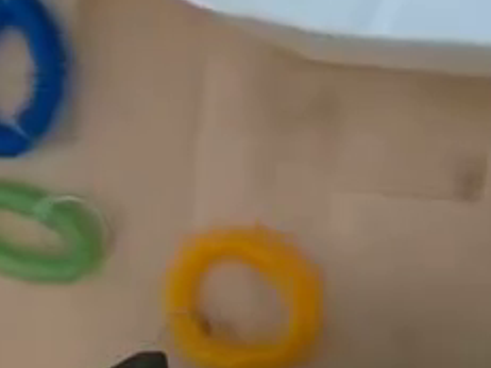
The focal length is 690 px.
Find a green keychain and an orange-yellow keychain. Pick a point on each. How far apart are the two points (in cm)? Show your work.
Green keychain: pixel (47, 266), depth ≈ 22.5 cm
Orange-yellow keychain: pixel (260, 247), depth ≈ 21.5 cm
Gap across the image ≈ 7.1 cm
Depth gap = 22.5 - 21.5 = 1.0 cm
Total distance = √(gap across the image² + depth gap²) = √(7.1² + 1.0²) = 7.2 cm
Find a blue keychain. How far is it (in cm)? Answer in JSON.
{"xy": [13, 9], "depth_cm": 22.5}
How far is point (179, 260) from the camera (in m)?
0.219
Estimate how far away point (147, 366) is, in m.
0.100
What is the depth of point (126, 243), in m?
0.226
